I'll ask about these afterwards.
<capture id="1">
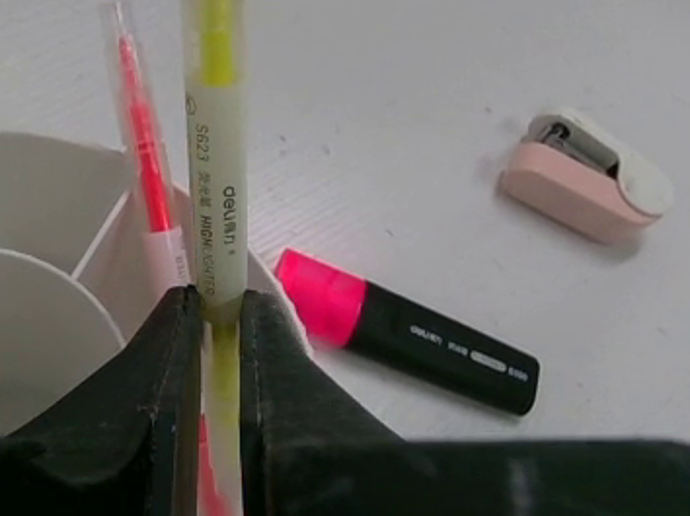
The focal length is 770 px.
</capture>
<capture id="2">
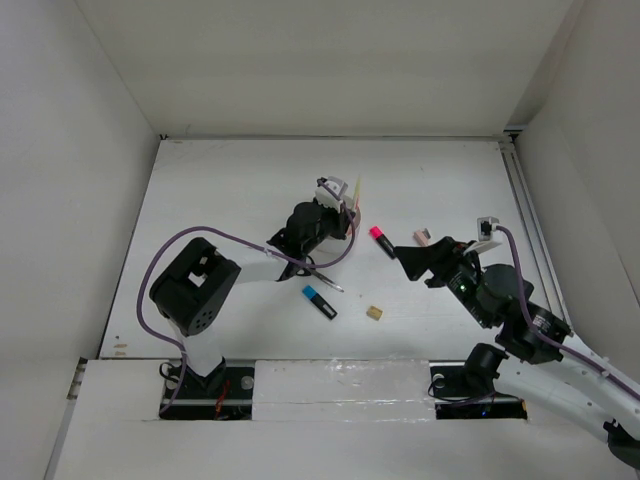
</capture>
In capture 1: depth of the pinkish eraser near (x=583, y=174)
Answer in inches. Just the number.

12.3

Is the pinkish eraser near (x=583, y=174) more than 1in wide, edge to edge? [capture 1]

yep

